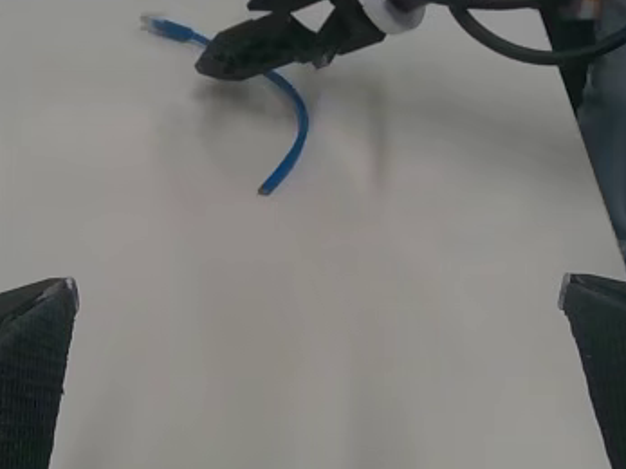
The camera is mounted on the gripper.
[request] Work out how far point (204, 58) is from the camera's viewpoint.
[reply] Approx. 38 centimeters.
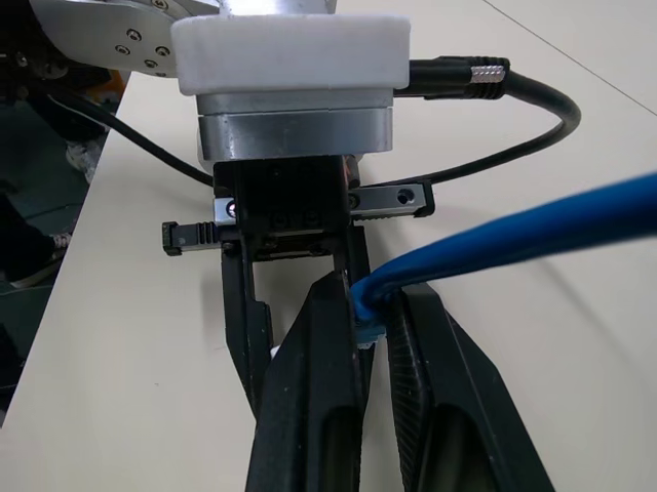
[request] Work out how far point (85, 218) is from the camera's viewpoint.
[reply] Approx. 25 centimeters.
